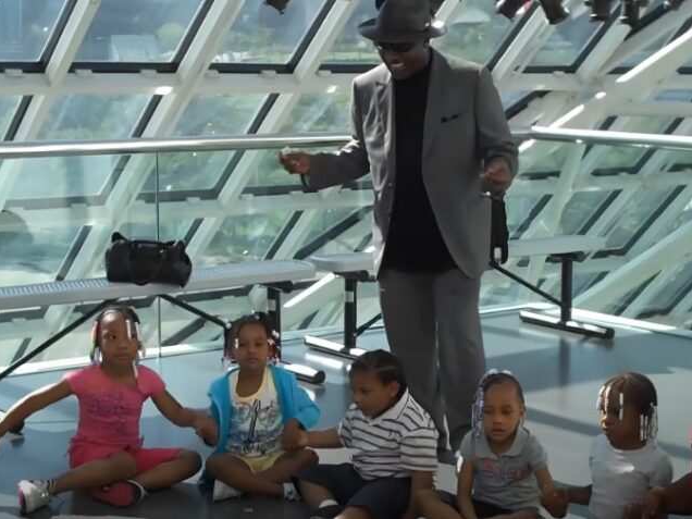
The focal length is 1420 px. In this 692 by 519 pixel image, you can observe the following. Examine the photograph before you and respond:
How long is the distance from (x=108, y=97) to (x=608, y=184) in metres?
5.72

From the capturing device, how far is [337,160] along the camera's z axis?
5251 mm

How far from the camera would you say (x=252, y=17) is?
1199cm

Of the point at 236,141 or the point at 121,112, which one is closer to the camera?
the point at 236,141

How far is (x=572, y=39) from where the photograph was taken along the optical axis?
48.4ft

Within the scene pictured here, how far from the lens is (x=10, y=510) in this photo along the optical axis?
464 centimetres

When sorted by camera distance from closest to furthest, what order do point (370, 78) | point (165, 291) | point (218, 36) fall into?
1. point (370, 78)
2. point (165, 291)
3. point (218, 36)

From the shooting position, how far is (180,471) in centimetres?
485

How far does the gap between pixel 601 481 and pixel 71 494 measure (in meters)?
1.78

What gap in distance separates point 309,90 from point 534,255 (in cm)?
562

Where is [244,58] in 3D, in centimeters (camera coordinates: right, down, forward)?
(-90, -177, 1248)

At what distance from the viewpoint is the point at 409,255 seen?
5.08m

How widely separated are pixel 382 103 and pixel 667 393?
2044mm

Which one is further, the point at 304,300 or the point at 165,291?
the point at 304,300

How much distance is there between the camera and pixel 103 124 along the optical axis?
41.5 ft

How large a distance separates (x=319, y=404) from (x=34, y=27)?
5981 millimetres

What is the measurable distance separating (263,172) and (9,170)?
146 centimetres

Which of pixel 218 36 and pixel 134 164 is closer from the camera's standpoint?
pixel 134 164

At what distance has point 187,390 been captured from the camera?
20.7 feet

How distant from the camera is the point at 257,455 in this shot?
4.87 meters

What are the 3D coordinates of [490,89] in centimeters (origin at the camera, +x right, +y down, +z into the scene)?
(51, -60, 503)

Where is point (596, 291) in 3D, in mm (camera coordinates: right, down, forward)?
(1434, 180, 8086)

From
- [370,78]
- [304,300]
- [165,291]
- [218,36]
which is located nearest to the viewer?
[370,78]
